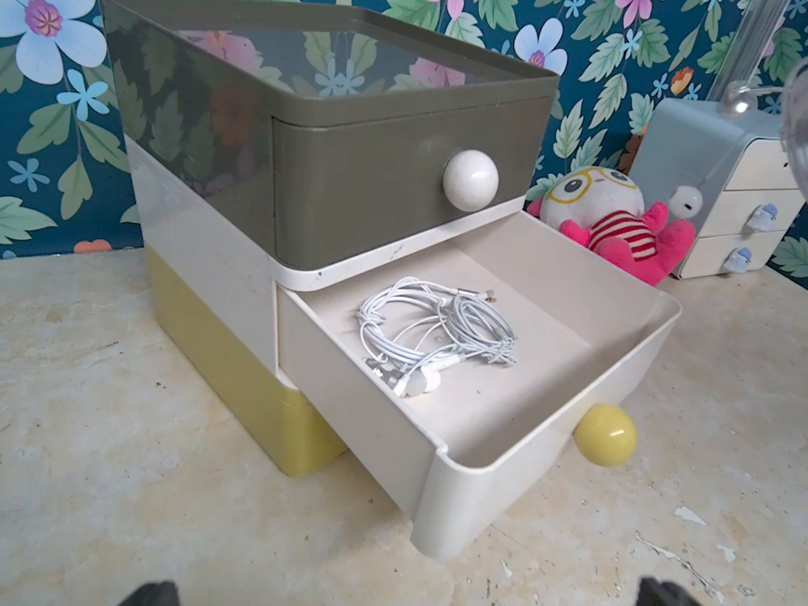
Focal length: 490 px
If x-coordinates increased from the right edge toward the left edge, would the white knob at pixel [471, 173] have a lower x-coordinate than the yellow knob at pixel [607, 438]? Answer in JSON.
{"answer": "no"}
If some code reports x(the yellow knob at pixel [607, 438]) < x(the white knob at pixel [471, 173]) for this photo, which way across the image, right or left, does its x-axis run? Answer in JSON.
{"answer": "left"}
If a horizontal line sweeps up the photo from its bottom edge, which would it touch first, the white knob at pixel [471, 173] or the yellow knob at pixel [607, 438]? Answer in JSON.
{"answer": "the yellow knob"}
